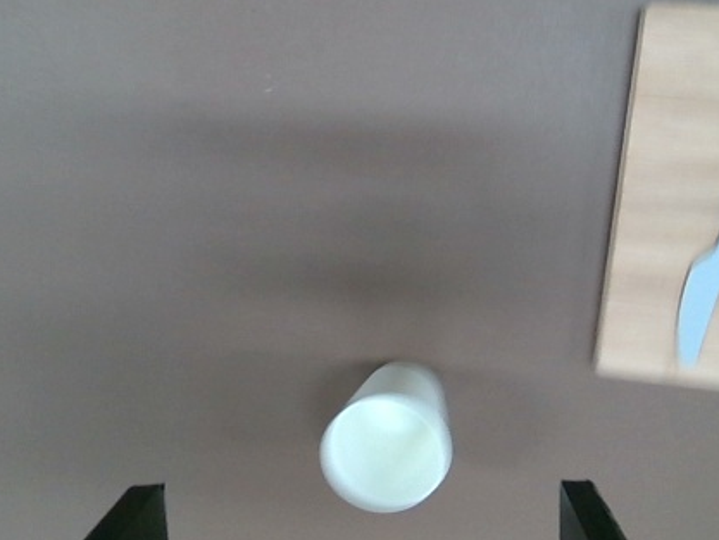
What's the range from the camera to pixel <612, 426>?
Approximately 46.6 centimetres.
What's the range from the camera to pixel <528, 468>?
Approximately 48.6 centimetres.
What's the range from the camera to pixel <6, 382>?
Approximately 55.4 centimetres.
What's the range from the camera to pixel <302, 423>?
Approximately 51.2 centimetres.
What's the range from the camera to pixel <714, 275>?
Approximately 41.5 centimetres.
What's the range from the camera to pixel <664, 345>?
Approximately 43.4 centimetres.
